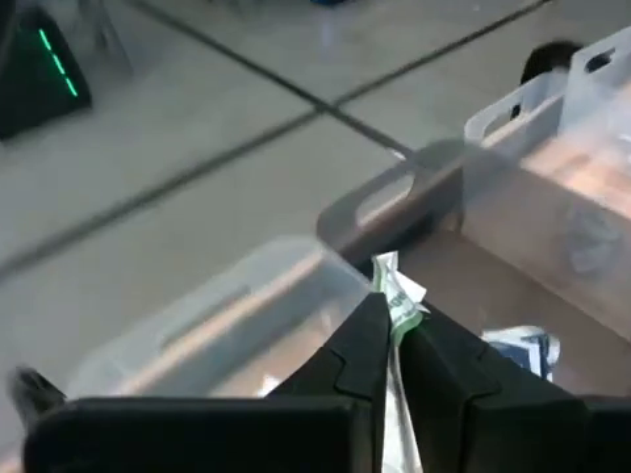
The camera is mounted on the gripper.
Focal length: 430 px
How much distance separates the camera from the spot at (189, 57)? [centimeters]
Answer:
Approximately 261 cm
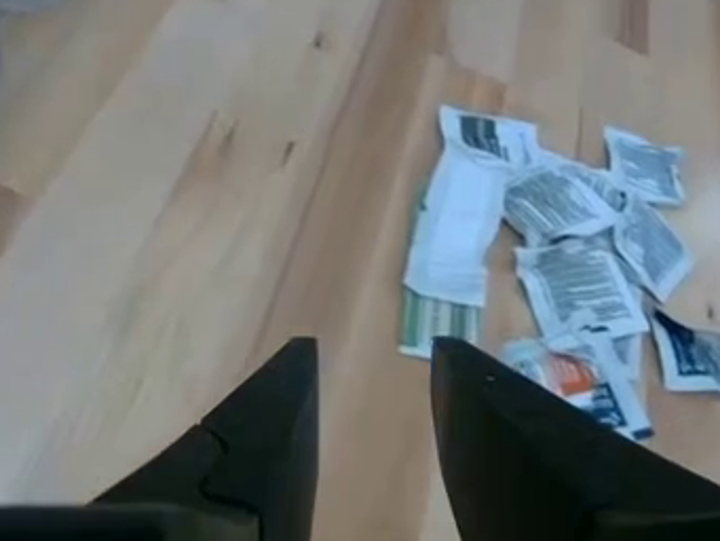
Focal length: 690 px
How much distance separates the camera from the spot at (716, 392)? [centimeters]
Answer:
Approximately 31 cm
